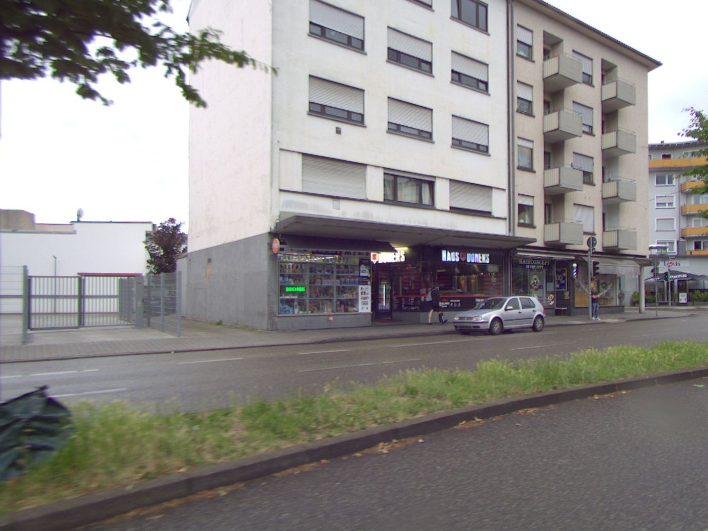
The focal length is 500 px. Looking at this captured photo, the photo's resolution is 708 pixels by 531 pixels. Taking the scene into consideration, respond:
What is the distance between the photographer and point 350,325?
1875 cm

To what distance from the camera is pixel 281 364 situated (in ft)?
31.1

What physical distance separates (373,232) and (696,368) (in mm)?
13195

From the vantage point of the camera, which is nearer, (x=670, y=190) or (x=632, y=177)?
(x=632, y=177)

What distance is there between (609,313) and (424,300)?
42.6ft

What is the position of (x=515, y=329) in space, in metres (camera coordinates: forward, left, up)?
(17.93, -5.89, -2.27)

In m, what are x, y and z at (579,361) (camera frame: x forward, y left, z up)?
(7.90, -3.65, -1.49)

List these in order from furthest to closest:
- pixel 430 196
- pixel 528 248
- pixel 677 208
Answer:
pixel 677 208 → pixel 528 248 → pixel 430 196

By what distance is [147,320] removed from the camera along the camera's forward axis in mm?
20551

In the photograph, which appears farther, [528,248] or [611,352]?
[528,248]

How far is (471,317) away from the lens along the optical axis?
1805cm

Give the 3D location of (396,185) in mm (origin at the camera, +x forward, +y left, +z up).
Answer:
(21863, -1870, 3374)

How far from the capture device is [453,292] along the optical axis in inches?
918

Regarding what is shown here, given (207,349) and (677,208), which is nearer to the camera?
(207,349)

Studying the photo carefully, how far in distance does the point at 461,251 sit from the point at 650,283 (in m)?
33.9

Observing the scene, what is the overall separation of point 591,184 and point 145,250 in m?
39.0

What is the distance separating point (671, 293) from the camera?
4486cm

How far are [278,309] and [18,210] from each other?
65377mm

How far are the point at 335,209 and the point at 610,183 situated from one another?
19.0 meters

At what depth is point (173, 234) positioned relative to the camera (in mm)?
40895

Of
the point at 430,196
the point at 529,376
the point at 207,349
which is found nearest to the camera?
the point at 529,376

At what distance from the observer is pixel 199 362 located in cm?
1034

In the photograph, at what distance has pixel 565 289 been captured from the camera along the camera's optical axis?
2851cm
